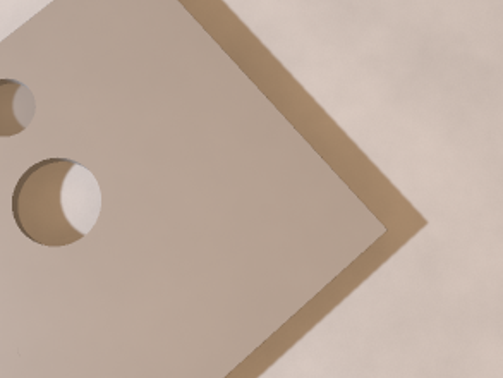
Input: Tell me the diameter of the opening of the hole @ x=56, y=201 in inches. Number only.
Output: 1.8
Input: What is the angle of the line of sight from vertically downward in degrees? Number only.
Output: 10
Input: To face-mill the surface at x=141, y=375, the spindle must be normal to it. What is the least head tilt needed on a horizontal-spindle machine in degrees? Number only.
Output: 90
